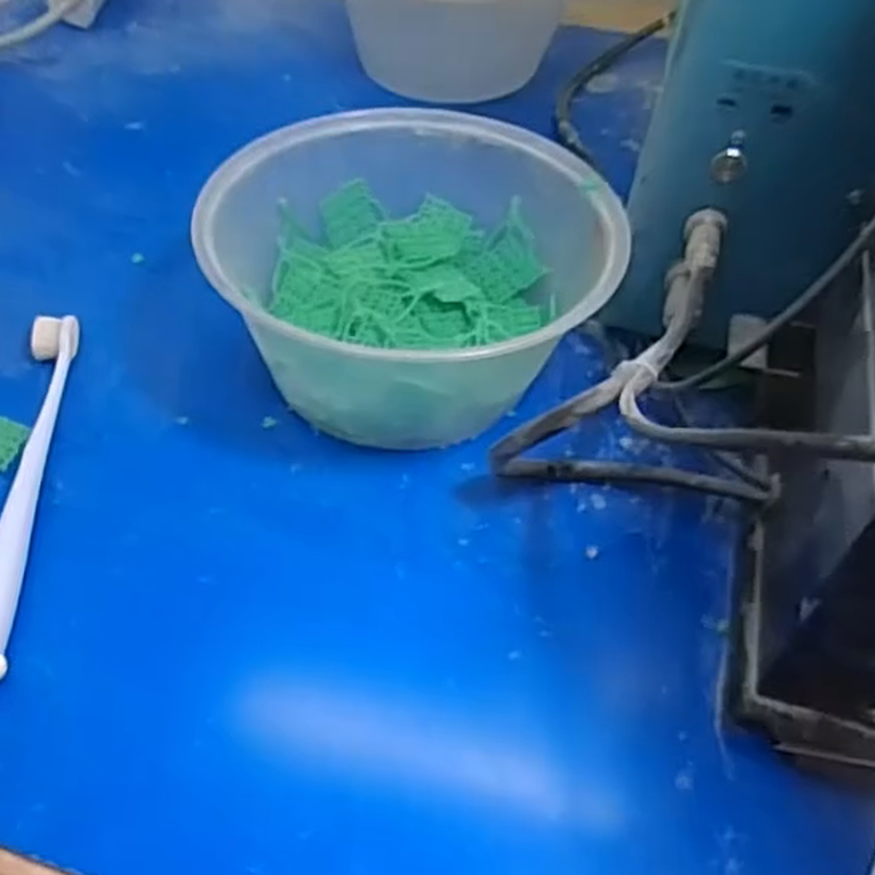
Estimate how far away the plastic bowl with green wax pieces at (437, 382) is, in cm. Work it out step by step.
Endpoints: (191, 244), (631, 244)
Actual size ≈ 19.0 cm
Apparent size = 631 − 191 = 440 px
Focal length ≈ 910 px
Depth = focal length × actual size ÷ apparent size = 910 × 19.0 ÷ 440 = 39.3 cm
